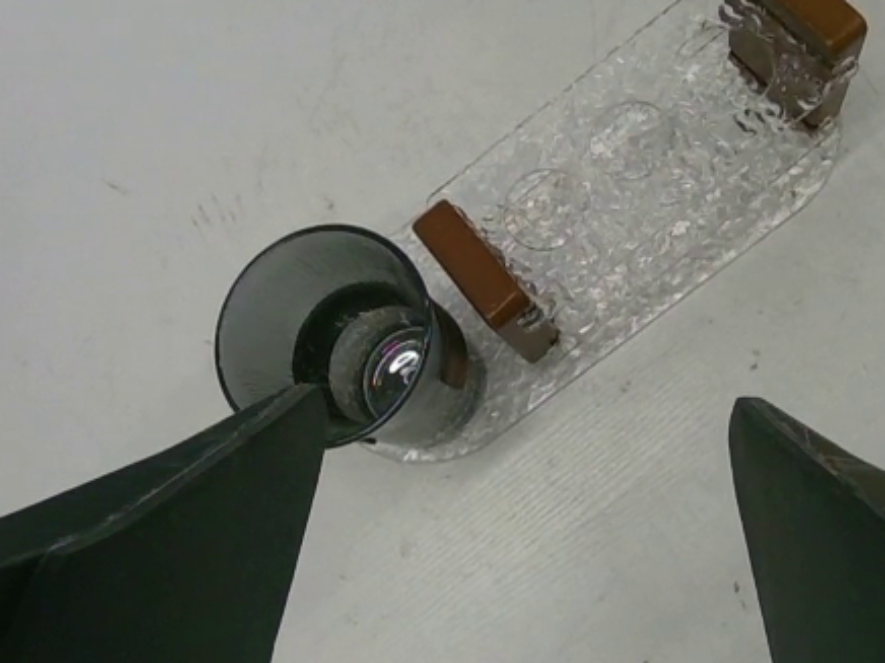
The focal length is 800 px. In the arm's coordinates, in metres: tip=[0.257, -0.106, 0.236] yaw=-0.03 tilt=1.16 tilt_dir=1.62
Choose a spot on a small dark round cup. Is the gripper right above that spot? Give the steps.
Small dark round cup: at (331, 311)
Going straight down, the gripper lands at: (628, 488)
Offset right in the image ≈ -0.118 m
Offset up in the image ≈ 0.068 m
Image right, in the arm's axes = (cos(yaw), sin(yaw)) = (cos(-0.03), sin(-0.03)) = (1.000, -0.030)
Image up, in the arm's axes = (-sin(yaw), cos(yaw)) = (0.030, 1.000)
Move = offset right × image right + offset up × image up = -0.118 × (1.000, -0.030) + 0.068 × (0.030, 1.000) = (-0.116, 0.072) m
New position = tip + move = (0.257, -0.106) + (-0.116, 0.072) = (0.141, -0.034) m
Distance to move = √((-0.116)² + 0.072²) = 0.137 m
Lined up (within 0.02 m)? 0.137 ≥ 0.02, so no
